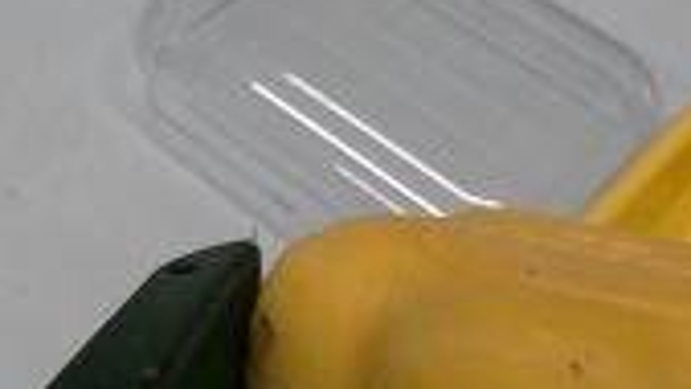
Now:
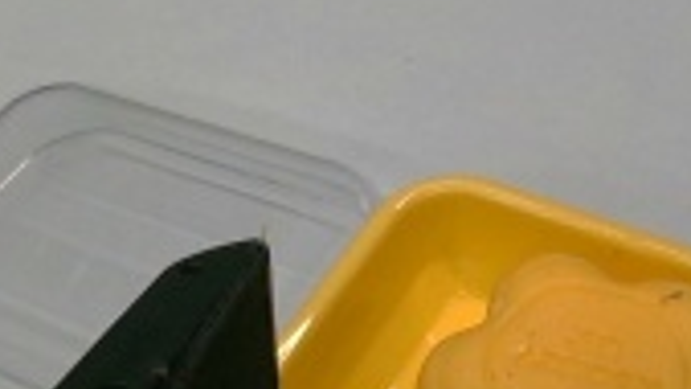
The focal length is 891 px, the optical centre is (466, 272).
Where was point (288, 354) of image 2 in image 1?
[607, 215]
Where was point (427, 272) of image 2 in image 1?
out of view
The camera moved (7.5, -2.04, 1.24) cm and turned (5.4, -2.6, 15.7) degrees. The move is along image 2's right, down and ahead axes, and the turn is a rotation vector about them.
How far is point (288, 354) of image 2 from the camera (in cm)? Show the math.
In image 1: (607, 215)
Lens distortion: small
Without the rotation = (607, 215) rotated by (-5.4, 2.6, -15.7) degrees = (638, 256)
Disparity in x = 638 - 288 = 350 px
Pixels from centre = 638 - 466 = 172 px
Depth = (focal length * move right - pixels from centre * move ahead) / disparity = (891 * 7.5 - 172 * 1.24) / 350 = (6682.5 - 213.28) / 350 = 6469.22 / 350 = 18.5 cm
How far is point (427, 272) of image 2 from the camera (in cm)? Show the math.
In image 1: out of view, so can't triangulate
Estimated depth ≈ 21.8 cm
